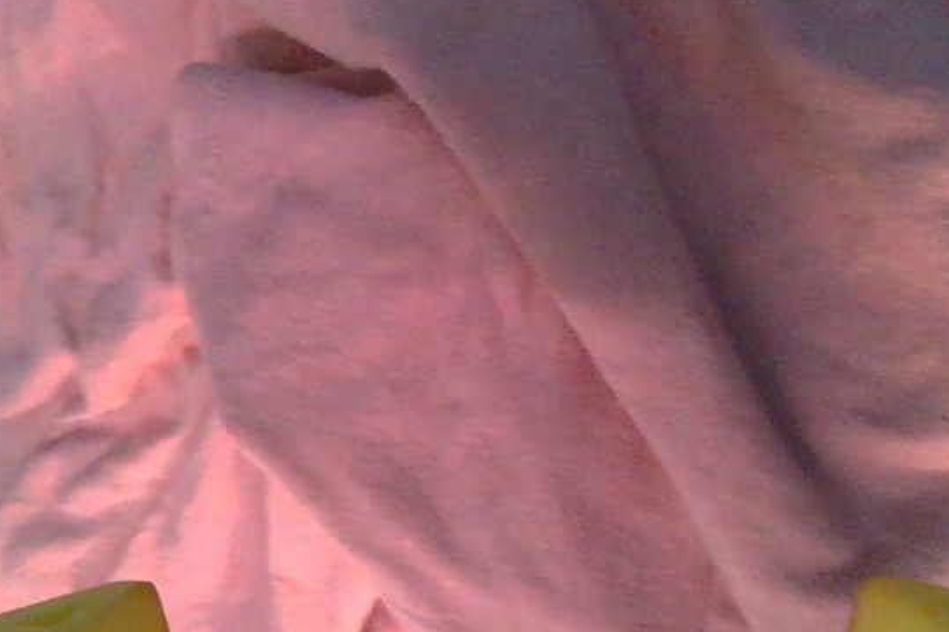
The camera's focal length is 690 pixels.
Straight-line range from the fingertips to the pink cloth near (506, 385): 2.4in.
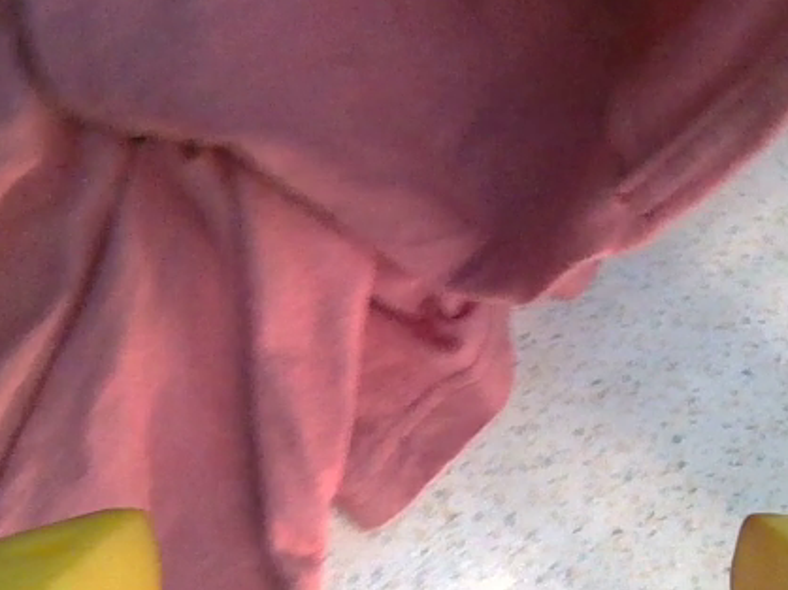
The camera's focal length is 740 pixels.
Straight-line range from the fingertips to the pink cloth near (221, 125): 5.6in.
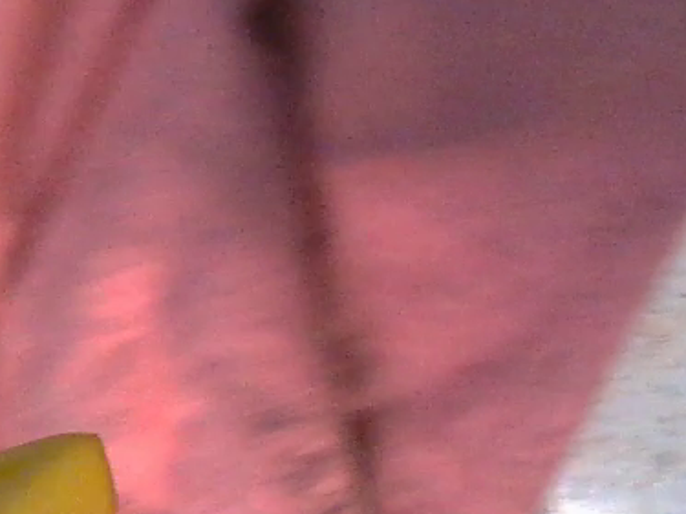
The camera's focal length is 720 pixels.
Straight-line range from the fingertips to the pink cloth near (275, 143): 3.5in.
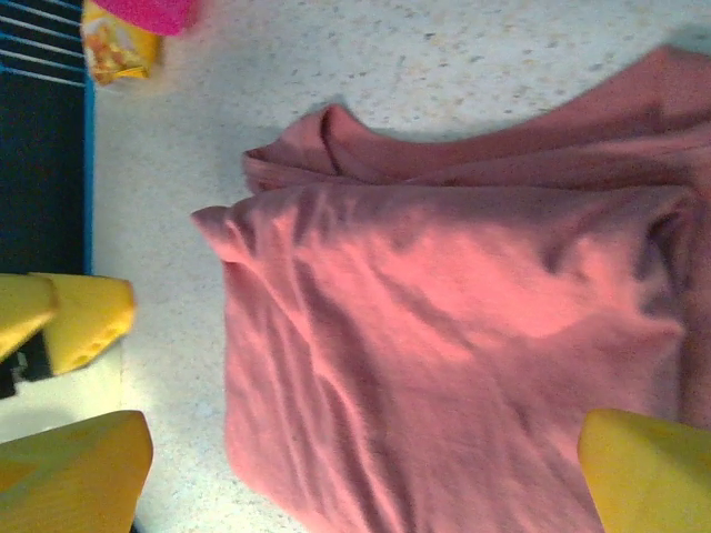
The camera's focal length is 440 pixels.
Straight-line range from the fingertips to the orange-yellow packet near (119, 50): 17.6in.
